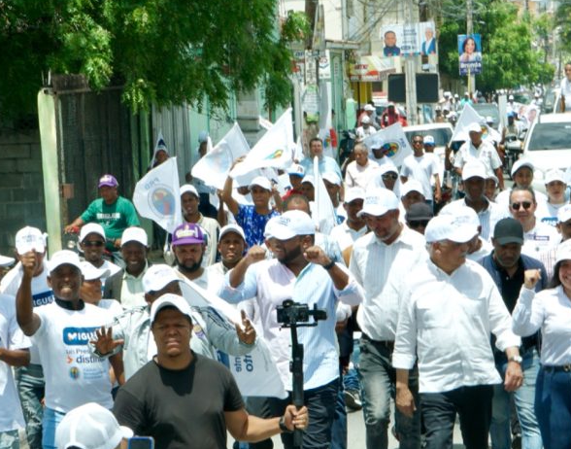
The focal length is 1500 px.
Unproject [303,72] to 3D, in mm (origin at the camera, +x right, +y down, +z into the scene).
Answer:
(408, -3445, 34011)

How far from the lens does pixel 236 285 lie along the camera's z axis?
887 cm

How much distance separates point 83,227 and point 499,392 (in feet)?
9.46

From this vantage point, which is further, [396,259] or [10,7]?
[10,7]

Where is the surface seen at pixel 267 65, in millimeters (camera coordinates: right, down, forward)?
(-259, -2301, 21765)

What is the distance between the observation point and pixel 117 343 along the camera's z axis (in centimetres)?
768

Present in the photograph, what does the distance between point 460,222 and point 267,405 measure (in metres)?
1.55

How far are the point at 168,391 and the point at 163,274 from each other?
91cm

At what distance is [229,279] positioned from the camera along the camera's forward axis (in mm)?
8904

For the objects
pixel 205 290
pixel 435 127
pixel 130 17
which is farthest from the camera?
pixel 435 127

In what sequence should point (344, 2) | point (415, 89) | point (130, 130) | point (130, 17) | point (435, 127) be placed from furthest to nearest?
point (344, 2), point (415, 89), point (435, 127), point (130, 130), point (130, 17)

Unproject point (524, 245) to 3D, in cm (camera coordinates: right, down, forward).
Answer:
(173, 15, 1076)

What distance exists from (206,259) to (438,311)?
5350 millimetres

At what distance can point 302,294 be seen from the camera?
864 centimetres

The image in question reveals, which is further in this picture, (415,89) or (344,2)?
(344,2)

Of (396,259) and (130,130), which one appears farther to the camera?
(130,130)

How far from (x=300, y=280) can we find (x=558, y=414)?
168 cm

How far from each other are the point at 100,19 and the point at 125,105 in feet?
9.11

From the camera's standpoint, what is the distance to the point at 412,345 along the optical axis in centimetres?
848

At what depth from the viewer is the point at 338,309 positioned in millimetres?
9091

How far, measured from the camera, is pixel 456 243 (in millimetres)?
8292

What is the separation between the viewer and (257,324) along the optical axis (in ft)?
28.9

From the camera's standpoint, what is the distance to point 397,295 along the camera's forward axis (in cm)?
923
